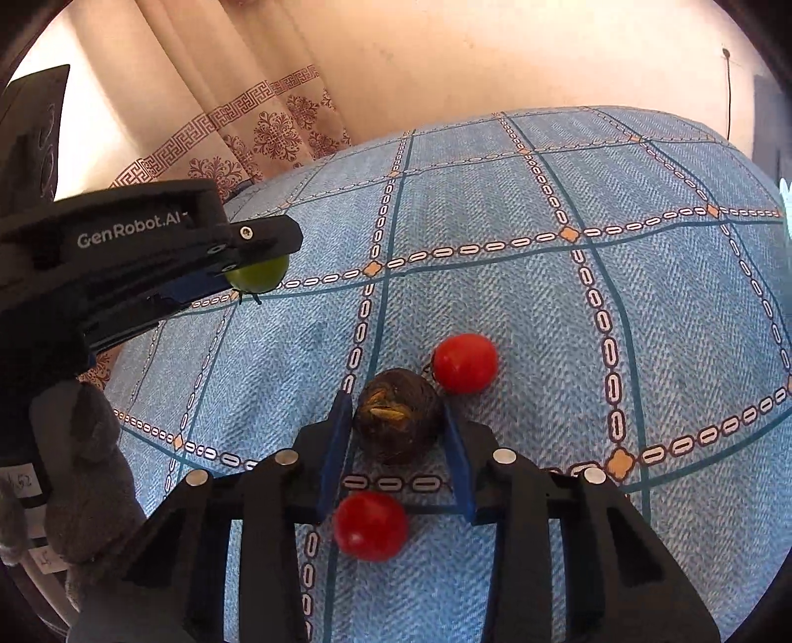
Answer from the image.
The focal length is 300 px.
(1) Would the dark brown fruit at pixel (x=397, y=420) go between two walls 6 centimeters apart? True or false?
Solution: True
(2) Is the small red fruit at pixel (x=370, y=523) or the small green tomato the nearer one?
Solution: The small red fruit
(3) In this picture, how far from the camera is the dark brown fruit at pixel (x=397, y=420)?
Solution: 10.7 centimeters
